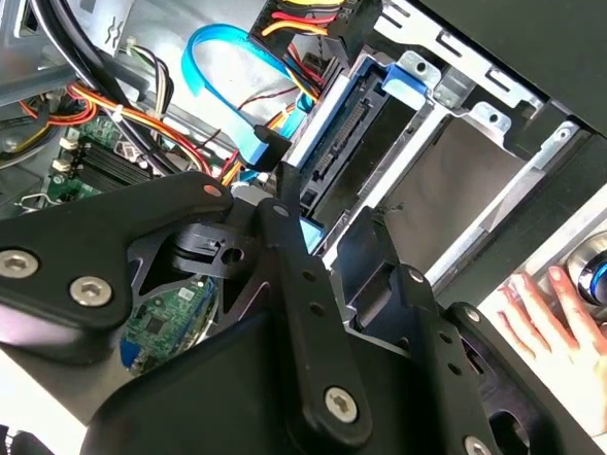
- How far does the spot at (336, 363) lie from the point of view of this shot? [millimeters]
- The spot at (336, 363) lies at roughly 71 millimeters from the camera.
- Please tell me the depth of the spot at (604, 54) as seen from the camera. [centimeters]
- Measured from the camera, the spot at (604, 54) is 13.5 centimeters away.
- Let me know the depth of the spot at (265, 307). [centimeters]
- The spot at (265, 307) has a depth from the camera of 8.9 centimeters.
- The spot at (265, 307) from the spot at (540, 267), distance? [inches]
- Straight-line distance, the spot at (265, 307) to the spot at (540, 267): 14.6 inches.
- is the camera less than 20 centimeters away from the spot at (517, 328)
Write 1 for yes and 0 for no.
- 0
